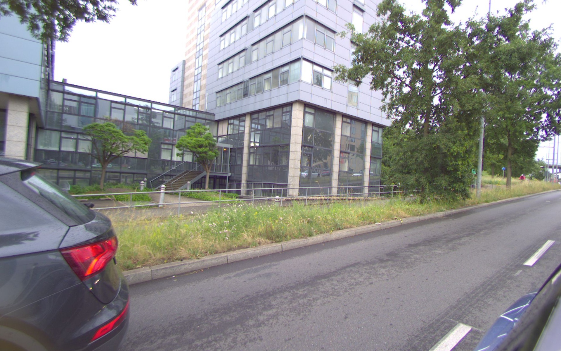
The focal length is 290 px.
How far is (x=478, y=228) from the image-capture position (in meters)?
8.08

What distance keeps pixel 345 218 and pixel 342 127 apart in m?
21.1

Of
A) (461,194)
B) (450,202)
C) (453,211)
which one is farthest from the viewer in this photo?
(461,194)

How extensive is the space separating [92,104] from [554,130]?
3834 cm

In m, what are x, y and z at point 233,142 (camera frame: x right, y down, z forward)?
(-4.94, -3.24, 32.65)

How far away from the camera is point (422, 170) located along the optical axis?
42.1 ft

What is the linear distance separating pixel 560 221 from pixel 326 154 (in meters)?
18.0

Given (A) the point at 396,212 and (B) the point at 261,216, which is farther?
(A) the point at 396,212

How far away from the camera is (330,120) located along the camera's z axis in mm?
26680

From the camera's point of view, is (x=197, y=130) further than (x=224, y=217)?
Yes

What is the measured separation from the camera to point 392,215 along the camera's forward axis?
9033 mm

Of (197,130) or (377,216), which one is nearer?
(377,216)

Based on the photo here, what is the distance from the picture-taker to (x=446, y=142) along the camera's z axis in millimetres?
11468

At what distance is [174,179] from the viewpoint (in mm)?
29262

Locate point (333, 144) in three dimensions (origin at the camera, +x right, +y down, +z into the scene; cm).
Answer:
(530, -252, 2706)

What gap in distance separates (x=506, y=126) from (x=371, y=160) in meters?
11.7

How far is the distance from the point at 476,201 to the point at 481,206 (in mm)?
289

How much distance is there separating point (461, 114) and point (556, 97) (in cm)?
1593

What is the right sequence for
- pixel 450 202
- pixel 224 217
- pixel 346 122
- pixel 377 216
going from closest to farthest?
pixel 224 217 → pixel 377 216 → pixel 450 202 → pixel 346 122

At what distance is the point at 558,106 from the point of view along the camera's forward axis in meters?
20.4

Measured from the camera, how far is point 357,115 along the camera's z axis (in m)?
28.0

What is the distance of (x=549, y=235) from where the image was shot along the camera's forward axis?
7128mm

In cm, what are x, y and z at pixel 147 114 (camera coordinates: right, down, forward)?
(-1366, -589, 3068)
